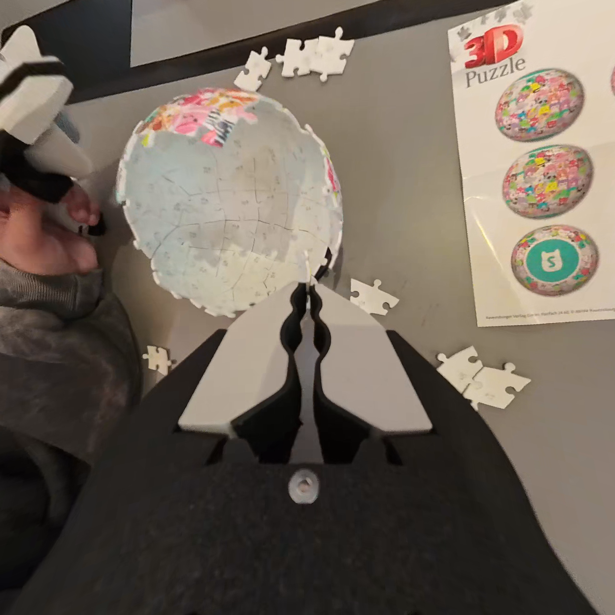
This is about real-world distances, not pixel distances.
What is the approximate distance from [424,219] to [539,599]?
198 millimetres

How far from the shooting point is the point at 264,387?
7.2 centimetres

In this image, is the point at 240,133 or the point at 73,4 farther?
the point at 73,4

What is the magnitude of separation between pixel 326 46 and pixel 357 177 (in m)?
0.109

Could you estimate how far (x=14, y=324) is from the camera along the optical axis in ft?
0.802

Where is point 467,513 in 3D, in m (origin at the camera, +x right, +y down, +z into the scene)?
(0.028, 0.037, 0.046)

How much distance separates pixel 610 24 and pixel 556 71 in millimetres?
32

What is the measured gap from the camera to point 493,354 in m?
0.182

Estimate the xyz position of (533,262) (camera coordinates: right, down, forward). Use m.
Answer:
(0.151, -0.030, 0.172)

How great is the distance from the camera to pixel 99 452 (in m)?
0.297

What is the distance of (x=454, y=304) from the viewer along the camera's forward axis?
0.621 feet

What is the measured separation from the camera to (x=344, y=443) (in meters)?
0.071

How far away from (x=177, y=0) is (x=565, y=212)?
39.6 cm

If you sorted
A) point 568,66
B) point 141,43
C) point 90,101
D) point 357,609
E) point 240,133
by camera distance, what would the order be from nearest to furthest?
point 357,609 → point 240,133 → point 568,66 → point 141,43 → point 90,101

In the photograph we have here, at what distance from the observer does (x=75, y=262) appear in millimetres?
275

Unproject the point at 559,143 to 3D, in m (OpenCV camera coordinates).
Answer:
(0.160, -0.105, 0.164)

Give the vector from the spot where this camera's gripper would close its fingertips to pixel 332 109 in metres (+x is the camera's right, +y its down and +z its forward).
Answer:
(0.021, -0.153, 0.070)

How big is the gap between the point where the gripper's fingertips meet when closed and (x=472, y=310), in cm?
12.7

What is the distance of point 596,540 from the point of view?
0.167 m

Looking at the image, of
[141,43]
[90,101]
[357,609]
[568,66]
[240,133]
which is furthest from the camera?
[90,101]

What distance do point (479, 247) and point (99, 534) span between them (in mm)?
225

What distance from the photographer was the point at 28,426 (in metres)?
0.278

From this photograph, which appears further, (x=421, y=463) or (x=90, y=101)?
(x=90, y=101)

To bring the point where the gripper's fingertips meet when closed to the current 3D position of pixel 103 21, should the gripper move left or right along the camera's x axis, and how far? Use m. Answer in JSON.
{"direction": "left", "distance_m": 0.231}

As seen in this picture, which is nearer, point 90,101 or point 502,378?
point 502,378

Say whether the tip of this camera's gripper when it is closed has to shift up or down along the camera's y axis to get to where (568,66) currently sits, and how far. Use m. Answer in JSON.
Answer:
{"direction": "up", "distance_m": 0.141}
